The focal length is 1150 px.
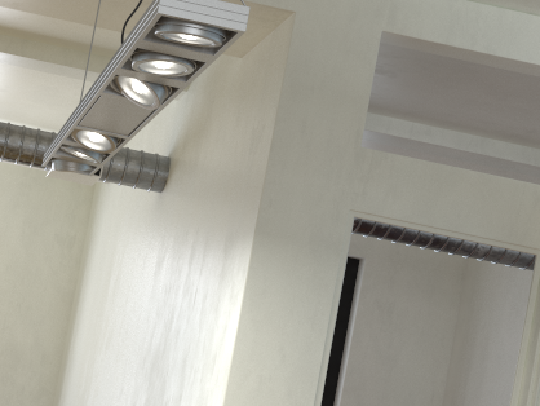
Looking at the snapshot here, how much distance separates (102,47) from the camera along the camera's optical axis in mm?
9476

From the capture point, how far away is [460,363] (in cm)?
1467

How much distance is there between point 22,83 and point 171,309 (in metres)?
3.34

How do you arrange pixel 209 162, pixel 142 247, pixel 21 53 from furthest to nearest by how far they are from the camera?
pixel 142 247 > pixel 21 53 > pixel 209 162

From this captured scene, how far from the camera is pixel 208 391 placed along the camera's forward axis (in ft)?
23.7

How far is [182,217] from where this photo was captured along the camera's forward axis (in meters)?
8.99

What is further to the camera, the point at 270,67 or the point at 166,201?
the point at 166,201

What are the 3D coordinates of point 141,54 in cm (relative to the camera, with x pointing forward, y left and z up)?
(435, 47, 55)

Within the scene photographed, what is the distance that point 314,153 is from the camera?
7.27m

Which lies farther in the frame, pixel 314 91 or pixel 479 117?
pixel 479 117

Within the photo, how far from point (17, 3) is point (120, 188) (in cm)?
445

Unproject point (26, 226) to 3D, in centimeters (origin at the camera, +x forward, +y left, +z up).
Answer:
(1352, 283, -25)

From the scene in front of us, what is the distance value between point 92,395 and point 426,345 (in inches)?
206

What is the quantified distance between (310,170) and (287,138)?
23 centimetres

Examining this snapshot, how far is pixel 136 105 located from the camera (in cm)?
506

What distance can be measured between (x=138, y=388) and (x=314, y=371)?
2.44 metres

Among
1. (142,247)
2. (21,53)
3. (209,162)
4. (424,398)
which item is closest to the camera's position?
(209,162)

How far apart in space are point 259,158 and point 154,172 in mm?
2620

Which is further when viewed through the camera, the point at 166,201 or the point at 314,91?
the point at 166,201

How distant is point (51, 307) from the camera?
1348 cm

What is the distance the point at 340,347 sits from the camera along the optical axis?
14.7m

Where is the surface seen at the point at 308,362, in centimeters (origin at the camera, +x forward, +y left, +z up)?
(708, -22, -95)

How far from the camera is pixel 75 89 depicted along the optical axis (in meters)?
10.8
